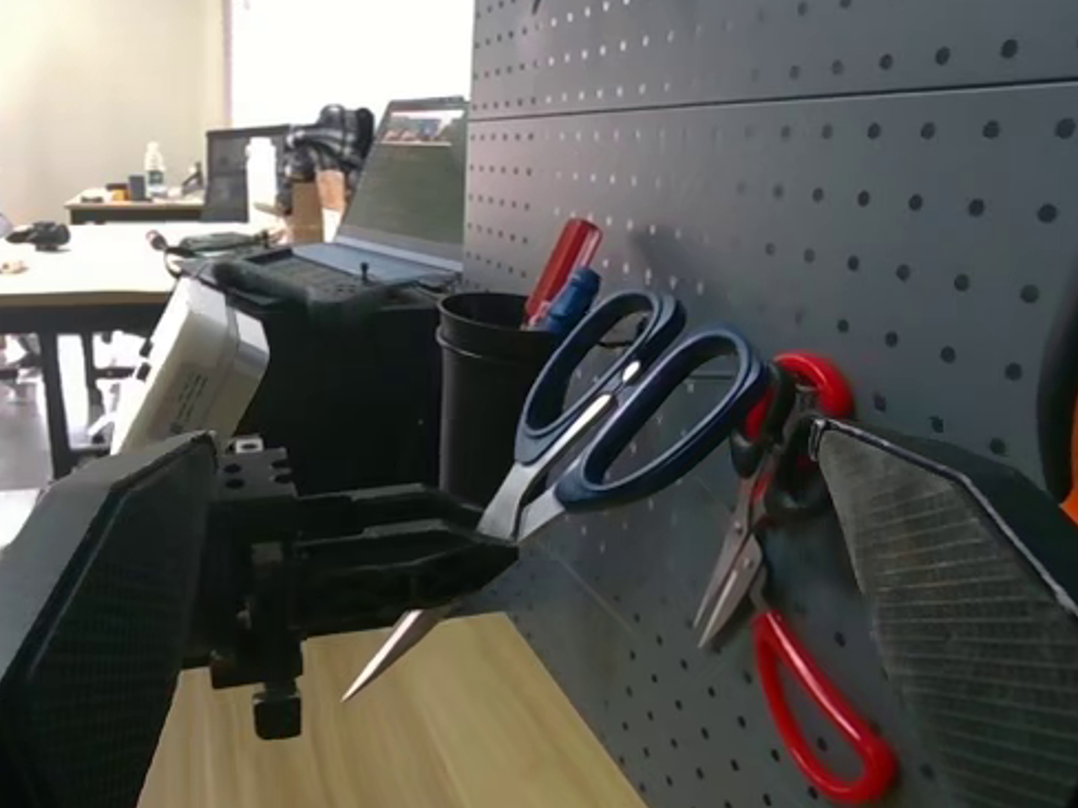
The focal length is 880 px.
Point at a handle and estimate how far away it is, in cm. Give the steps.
Location: (774, 639)
Edges: (759, 654), (877, 797)
Size in pixels = sqrt((877 - 759)**2 + (797 - 654)**2) = 185 px
Real size ~ 6.8 cm
Depth = focal length * real size / size in pixels = 880 * 6.8 / 185 = 32.3 cm
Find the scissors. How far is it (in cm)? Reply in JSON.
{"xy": [785, 488], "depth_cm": 33.0}
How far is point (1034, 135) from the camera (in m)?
0.245
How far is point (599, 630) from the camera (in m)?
0.525
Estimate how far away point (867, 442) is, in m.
0.097
